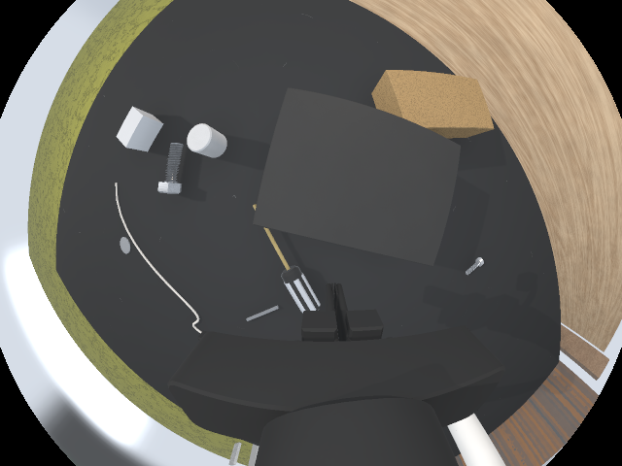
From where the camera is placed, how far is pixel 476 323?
0.23 m

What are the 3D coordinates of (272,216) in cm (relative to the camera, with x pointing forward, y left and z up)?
(13.1, 2.5, 1.0)

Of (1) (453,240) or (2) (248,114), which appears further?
(1) (453,240)

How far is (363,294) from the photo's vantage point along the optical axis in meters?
0.21

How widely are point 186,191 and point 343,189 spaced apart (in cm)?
17.2

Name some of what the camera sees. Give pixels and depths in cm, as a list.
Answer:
- box (434, 101): 12.9 cm
- screwdriver (295, 282): 18.8 cm
- block (139, 130): 15.0 cm
- bolt (172, 170): 17.4 cm
- cylinder (206, 141): 14.9 cm

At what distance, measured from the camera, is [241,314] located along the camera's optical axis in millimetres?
219

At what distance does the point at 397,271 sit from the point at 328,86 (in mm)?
209

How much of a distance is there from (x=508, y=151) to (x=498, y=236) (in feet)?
0.41

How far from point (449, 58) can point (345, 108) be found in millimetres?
434

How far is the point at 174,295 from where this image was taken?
0.22 metres

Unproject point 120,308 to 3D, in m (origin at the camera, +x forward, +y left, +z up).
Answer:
(0.227, 0.326, -0.129)

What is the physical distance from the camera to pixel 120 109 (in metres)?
0.17

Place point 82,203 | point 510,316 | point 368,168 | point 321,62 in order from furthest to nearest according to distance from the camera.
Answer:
1. point 510,316
2. point 82,203
3. point 321,62
4. point 368,168

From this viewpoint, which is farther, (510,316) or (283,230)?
(510,316)

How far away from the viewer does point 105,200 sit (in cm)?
19.5

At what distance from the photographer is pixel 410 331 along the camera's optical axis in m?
0.22

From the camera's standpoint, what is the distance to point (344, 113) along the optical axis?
0.387 feet
